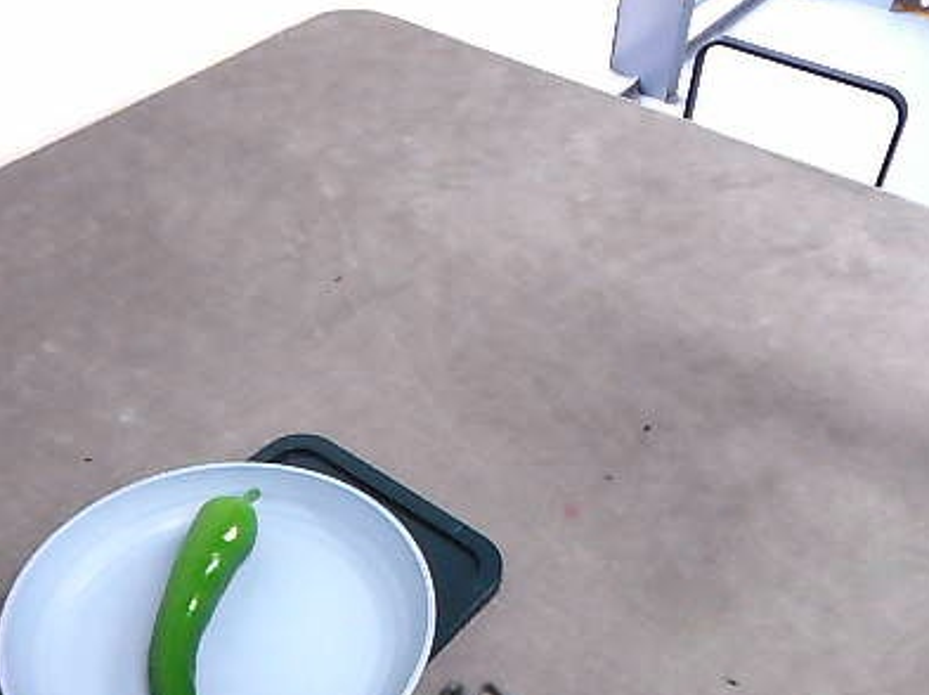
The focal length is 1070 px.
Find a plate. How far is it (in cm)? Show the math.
Location: (317, 639)
Endpoints: (3, 687), (430, 580)
Size in pixels = √((430 - 3)² + (687 - 580)²) = 440 px
Actual size ≈ 20.3 cm
Distance from the camera = focal length · actual size / size in pixels = 1070 · 20.3 / 440 = 49.4 cm
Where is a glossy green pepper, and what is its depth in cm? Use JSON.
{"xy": [223, 533], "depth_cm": 54.8}
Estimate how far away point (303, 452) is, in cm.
62.4
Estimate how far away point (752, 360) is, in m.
0.715
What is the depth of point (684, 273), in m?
0.781
